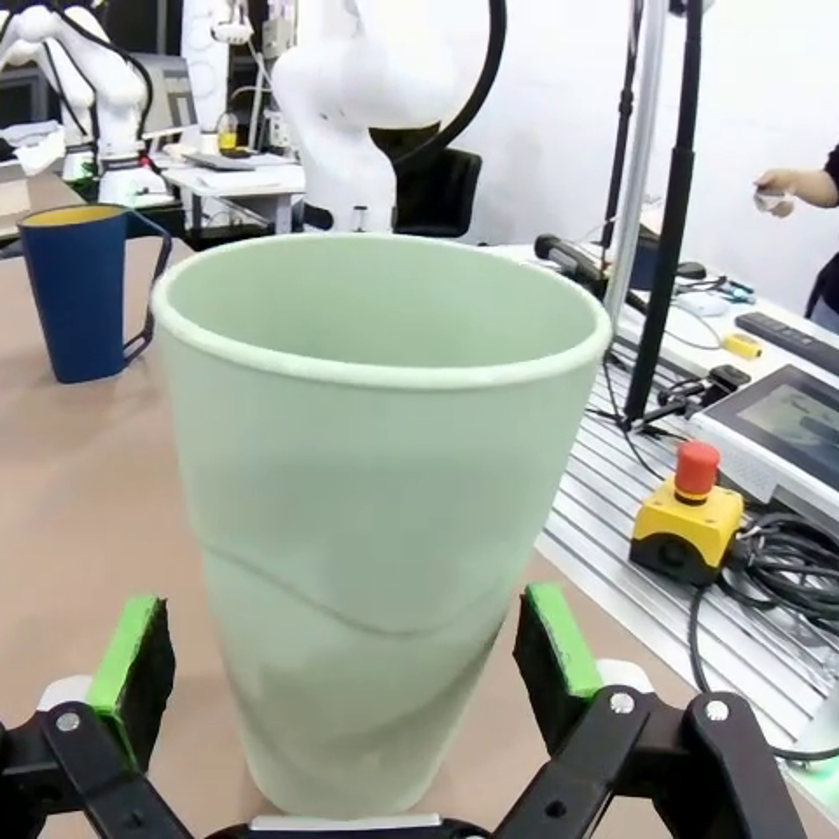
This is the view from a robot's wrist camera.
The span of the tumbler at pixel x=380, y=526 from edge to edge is 6.8 cm.
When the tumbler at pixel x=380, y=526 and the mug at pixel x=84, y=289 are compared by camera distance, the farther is the mug.
